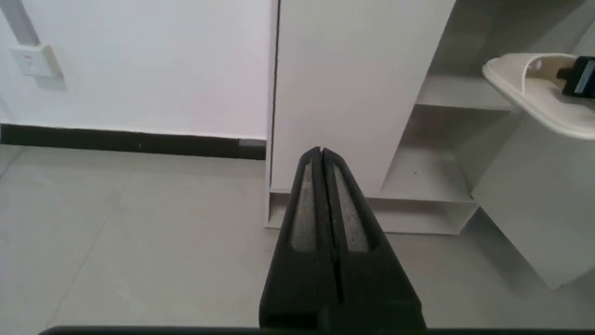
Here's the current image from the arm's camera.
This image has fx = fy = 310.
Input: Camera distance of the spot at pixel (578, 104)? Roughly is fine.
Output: Around 34 cm.
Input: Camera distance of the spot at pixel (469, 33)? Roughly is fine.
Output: Around 69 cm.
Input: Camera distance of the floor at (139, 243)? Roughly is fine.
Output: Around 68 cm.
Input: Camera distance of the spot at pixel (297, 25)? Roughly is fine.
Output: Around 43 cm.
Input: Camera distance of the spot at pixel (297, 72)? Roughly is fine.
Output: Around 47 cm.
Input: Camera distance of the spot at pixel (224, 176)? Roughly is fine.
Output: Around 84 cm.
